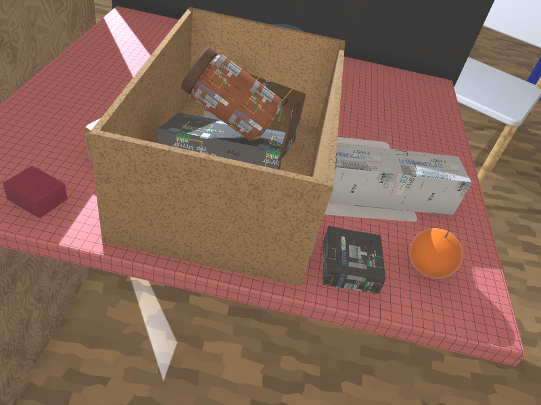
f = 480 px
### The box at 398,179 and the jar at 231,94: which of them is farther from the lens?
The box.

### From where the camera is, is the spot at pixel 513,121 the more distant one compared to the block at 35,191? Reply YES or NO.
YES.

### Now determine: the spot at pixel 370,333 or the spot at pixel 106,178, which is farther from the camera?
The spot at pixel 370,333.

